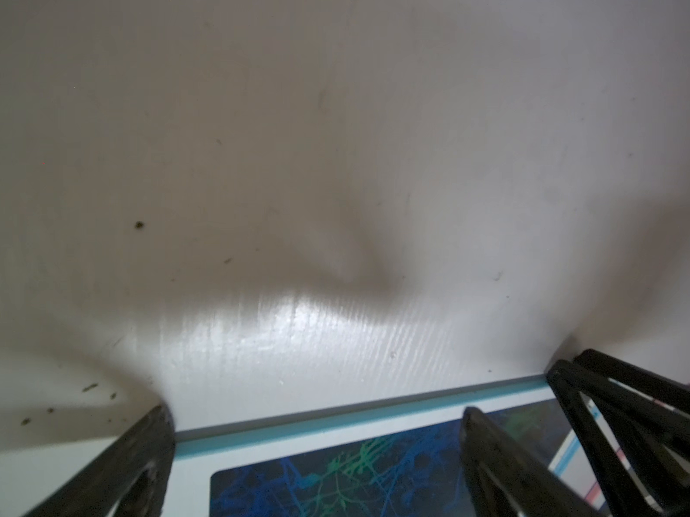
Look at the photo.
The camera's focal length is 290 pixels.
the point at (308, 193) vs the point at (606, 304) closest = The point at (308, 193).
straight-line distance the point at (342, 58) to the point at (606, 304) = 7.5 inches.
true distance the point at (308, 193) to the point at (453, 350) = 3.9 inches.
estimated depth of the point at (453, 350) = 5.4 inches.
